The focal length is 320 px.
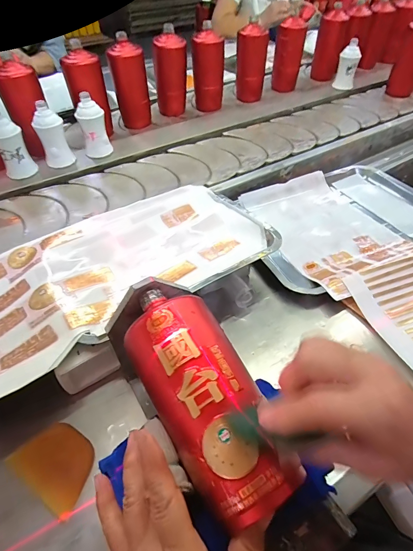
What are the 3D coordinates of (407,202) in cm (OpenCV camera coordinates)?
(38.1, -13.7, 60.6)

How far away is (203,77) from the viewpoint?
2.808 feet

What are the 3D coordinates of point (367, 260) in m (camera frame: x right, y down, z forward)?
(0.246, -0.022, 0.488)

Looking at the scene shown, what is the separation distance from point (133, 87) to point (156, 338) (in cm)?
73.0

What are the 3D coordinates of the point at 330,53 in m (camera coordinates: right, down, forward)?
(0.391, -0.698, 1.007)

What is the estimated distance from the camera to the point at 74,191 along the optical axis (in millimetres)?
627

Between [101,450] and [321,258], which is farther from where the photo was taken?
[321,258]

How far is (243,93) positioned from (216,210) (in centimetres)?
62.6

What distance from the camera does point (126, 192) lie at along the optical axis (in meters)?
0.635

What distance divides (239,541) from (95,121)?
0.707 metres

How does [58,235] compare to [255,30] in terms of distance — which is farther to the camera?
[255,30]

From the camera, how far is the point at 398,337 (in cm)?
39.9

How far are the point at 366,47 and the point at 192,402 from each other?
1.425 metres

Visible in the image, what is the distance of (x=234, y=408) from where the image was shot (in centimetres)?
23.3

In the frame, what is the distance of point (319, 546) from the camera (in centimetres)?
25.5

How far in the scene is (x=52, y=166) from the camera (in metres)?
0.666

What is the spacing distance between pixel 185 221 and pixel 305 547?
0.417 metres

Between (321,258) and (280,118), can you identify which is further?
(280,118)

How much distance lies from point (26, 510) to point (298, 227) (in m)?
0.525

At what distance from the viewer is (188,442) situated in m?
0.236

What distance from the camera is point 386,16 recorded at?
1078 mm

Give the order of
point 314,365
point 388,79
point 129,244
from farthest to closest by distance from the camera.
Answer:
point 388,79
point 129,244
point 314,365

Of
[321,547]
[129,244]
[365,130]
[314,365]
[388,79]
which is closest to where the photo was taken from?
[314,365]
